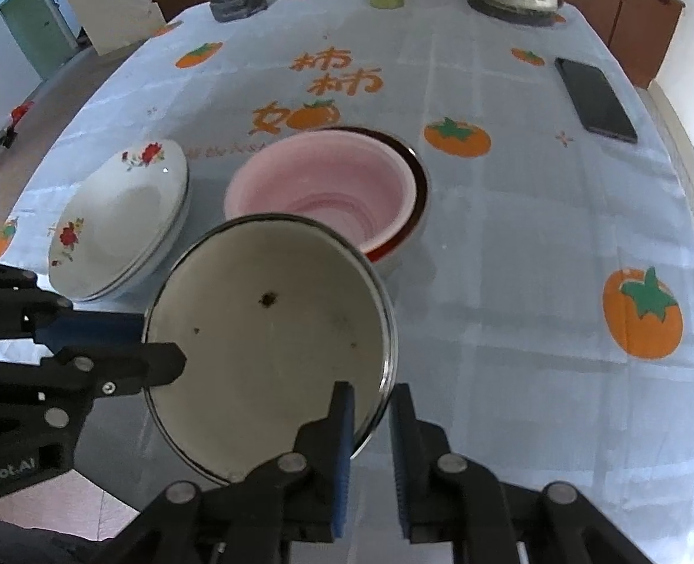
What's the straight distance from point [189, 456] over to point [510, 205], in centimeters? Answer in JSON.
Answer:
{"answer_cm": 28}
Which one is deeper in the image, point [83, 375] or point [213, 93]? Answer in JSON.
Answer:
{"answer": "point [213, 93]"}
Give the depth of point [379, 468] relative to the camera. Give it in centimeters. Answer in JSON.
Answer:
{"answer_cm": 20}
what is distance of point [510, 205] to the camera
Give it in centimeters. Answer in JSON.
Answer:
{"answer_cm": 27}
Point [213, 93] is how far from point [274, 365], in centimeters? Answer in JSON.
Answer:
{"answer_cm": 41}
